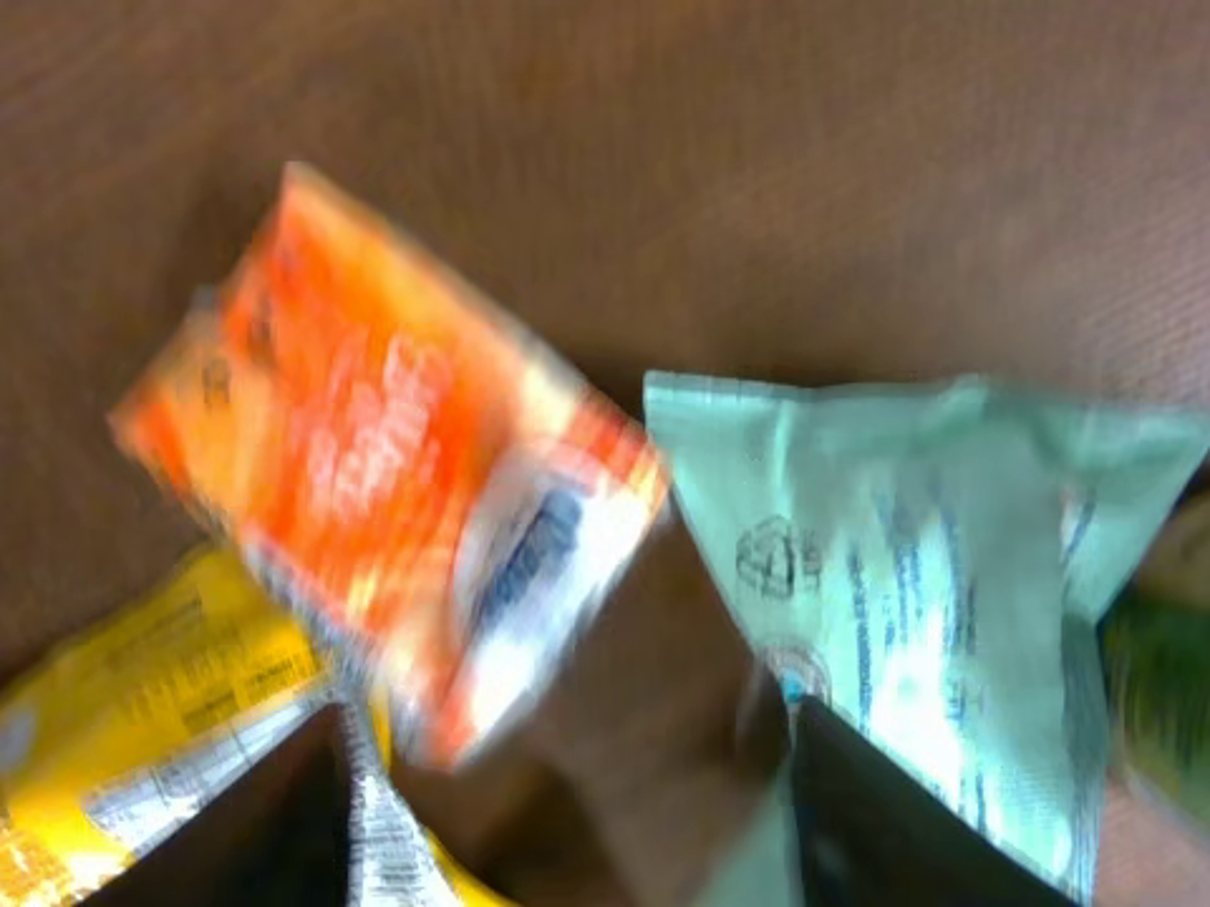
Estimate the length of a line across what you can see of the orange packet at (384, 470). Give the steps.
Physical size ≈ 7.4 cm
Edges: (195, 316), (578, 628)
Size in pixels = √((578 − 195)² + (628 − 316)²) = 494 px
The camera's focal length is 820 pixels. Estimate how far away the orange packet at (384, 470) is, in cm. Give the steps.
Distance from the camera = focal length × physical size / size in pixels = 820 × 7.4 / 494 = 12.3 cm
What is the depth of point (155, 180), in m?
0.145
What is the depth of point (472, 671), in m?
0.126
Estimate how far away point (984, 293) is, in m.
0.142
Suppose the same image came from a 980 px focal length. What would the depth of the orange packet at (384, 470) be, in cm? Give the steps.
Distance from the camera = focal length × physical size / size in pixels = 980 × 7.4 / 494 = 14.7 cm
